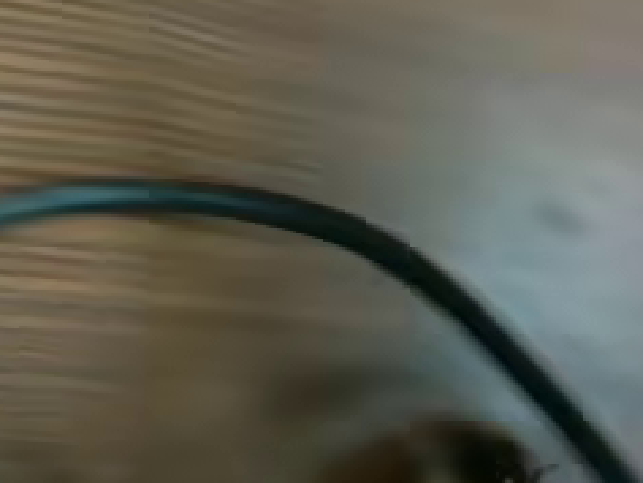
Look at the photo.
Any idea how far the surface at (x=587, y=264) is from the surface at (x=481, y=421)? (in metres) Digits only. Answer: 0.042
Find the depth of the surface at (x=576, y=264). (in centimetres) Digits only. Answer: 20.6
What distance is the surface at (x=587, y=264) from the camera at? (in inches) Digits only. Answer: 8.2
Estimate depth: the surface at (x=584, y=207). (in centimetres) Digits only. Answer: 20.4
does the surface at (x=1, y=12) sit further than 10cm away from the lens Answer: Yes.
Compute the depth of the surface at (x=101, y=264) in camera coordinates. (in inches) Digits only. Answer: 6.1
